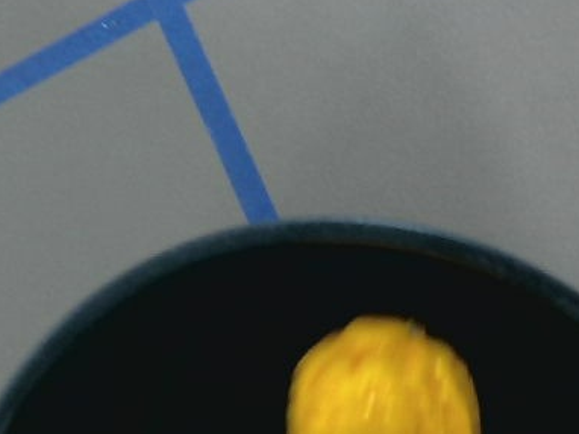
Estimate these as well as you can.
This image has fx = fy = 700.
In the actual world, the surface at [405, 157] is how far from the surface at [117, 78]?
Roughly 10.0 centimetres.
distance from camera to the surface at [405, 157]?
Roughly 22.0 centimetres.
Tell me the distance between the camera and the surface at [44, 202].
Roughly 24.3 centimetres.
